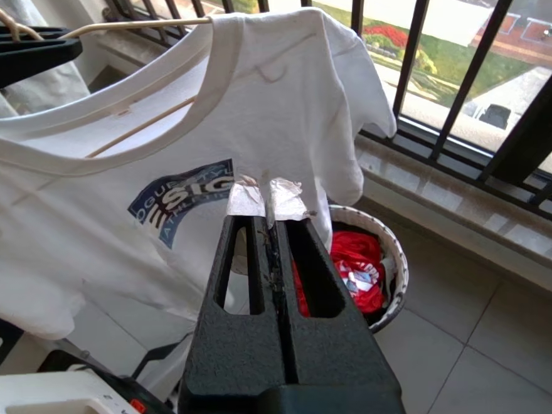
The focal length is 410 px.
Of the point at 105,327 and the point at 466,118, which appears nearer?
the point at 466,118

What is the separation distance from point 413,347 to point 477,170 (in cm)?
55.4

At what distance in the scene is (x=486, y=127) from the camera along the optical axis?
1.022m

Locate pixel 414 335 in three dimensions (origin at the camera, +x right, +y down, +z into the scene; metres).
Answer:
(0.416, 0.389, 1.280)

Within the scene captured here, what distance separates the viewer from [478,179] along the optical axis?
1.086 m

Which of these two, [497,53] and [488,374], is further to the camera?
[488,374]

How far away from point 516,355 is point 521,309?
0.132m

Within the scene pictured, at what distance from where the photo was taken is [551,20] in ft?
2.341

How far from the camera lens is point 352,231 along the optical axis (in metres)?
1.097

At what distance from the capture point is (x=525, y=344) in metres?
1.220

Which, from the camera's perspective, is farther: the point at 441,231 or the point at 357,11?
the point at 441,231

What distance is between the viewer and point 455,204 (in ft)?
3.706

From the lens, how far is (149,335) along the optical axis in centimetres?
137.3

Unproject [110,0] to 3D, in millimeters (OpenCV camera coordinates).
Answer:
(-633, -794, 1485)

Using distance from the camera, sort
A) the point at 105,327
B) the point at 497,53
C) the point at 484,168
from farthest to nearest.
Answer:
the point at 105,327 > the point at 484,168 > the point at 497,53

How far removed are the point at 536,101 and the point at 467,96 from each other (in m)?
0.142

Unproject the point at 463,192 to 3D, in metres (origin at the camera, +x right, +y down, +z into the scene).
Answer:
(0.490, -0.039, 1.130)

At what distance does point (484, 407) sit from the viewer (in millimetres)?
1183

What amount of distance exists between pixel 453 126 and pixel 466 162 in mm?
102

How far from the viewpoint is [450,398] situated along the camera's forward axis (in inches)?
47.50

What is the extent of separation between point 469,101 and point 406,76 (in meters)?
0.151

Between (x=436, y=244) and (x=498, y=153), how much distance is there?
17.40 inches

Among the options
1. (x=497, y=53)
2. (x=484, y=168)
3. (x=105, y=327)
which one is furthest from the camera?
(x=105, y=327)
